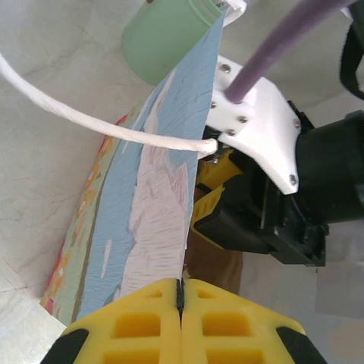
**Measure how far the point at (141, 42) and the point at (93, 328) are from each other. Report lengths in mm.**
371

**How far does the point at (349, 205) sit from the point at (229, 208)? Report lengths in mm.**
64

**Quick check: how far is the point at (205, 192) from the point at (60, 98)? Report lengths in mm.**
217

**Work out whether the point at (93, 328) or the point at (60, 98) is the more distant one.**
point at (60, 98)

**From where the camera is, is the point at (349, 205) the more distant one compared to the point at (287, 319)?**
yep

**How far into the scene is the point at (229, 208), counting from the camera? Report lengths in mm.**
181

**In this image, is the point at (141, 42) over 200 mm away from the camera?**
yep

**How far does the point at (205, 192) lie from the point of view of this shot? Report lengths in mm.**
245

